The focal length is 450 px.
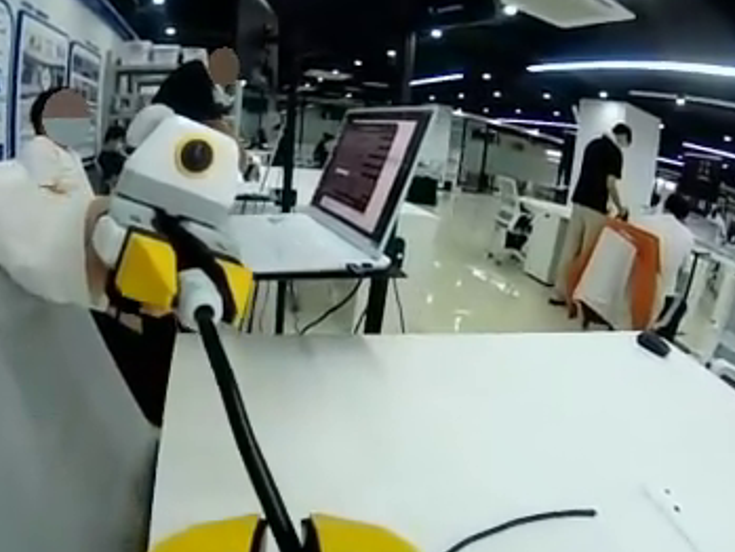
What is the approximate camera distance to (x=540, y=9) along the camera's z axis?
2834mm

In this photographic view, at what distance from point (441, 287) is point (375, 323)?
264.4 centimetres

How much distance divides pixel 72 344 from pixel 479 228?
15.817 ft

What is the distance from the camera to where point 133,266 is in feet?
0.58

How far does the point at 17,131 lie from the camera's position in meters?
1.88

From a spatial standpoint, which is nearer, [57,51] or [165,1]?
[57,51]

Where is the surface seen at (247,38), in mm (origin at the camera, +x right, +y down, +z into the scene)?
(-369, -813, 1315)

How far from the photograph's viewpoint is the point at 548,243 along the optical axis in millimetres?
3709

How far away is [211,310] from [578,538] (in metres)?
0.43

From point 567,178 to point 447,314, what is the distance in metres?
3.30

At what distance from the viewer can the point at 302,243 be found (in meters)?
0.72

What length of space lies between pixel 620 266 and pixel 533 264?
167.6 centimetres

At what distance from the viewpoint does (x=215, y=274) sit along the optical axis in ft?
0.66

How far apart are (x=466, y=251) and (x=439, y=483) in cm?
429.9

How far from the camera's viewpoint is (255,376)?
1.924 feet

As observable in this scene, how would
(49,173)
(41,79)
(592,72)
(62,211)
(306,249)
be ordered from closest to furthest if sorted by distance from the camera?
(62,211)
(306,249)
(49,173)
(41,79)
(592,72)

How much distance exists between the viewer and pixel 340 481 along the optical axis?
0.42m

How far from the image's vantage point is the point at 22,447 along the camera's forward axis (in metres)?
0.23

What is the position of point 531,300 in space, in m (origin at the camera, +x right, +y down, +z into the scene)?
(1.323, 0.167, 3.395)

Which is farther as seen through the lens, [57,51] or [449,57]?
[449,57]

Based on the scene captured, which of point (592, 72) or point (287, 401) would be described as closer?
point (287, 401)

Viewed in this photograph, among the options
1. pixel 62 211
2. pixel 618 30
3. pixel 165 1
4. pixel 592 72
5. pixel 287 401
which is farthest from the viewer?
pixel 592 72

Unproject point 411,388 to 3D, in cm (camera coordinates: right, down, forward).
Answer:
(6.5, 15.8, 61.5)
